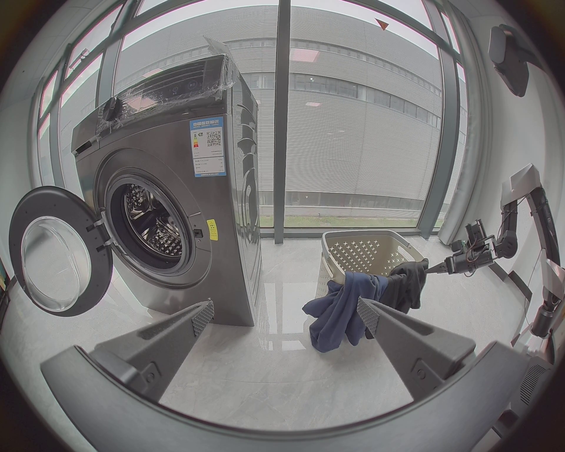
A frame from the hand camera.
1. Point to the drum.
(149, 227)
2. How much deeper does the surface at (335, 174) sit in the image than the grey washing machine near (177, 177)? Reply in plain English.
Estimated 794mm.
